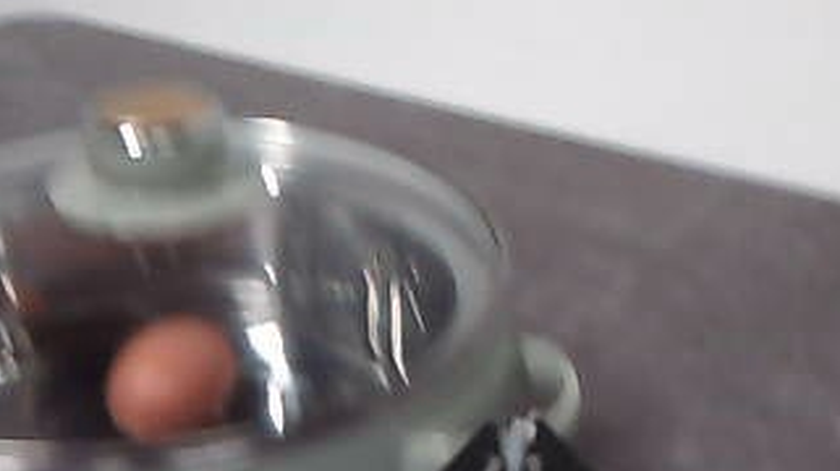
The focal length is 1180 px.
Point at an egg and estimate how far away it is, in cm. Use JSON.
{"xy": [171, 378], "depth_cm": 44.0}
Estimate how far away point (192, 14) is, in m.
1.02
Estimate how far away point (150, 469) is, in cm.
30.9
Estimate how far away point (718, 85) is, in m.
0.84
